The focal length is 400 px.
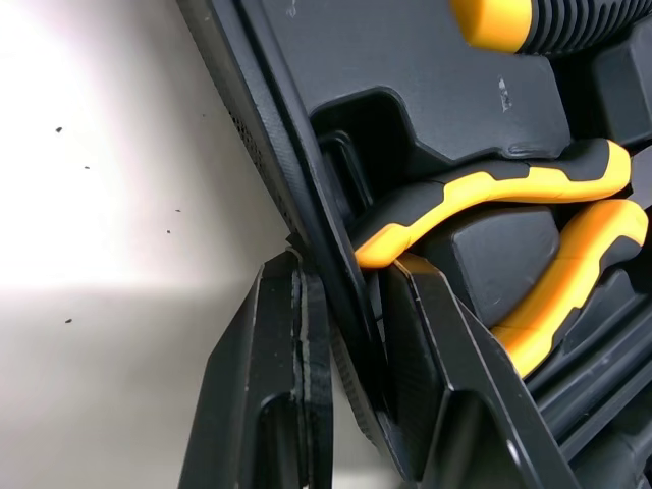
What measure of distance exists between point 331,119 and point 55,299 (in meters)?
0.069

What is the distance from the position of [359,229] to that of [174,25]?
62mm

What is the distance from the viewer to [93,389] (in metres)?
0.086

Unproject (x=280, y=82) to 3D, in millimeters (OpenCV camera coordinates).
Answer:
(-7, -26, 64)

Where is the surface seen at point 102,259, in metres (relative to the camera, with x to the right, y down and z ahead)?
(-0.048, 0.003, 0.086)

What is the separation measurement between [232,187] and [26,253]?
0.144ft

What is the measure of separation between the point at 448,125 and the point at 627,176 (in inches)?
2.46

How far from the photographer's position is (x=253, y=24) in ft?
0.207

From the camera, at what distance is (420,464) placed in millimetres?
70

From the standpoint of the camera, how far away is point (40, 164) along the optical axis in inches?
3.19

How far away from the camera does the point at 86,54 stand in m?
0.084

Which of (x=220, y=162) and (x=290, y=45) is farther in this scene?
(x=220, y=162)

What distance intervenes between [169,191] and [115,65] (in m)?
0.029

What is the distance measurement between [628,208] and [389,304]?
8.3cm

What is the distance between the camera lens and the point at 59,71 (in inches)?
3.21

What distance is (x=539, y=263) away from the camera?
0.105m

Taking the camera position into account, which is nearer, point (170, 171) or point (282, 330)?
point (282, 330)

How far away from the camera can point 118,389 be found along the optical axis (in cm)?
8.8

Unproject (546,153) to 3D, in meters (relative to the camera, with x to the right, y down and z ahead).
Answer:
(0.058, -0.024, 0.104)

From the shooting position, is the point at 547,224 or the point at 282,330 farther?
the point at 547,224

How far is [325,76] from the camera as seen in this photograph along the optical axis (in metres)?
0.077
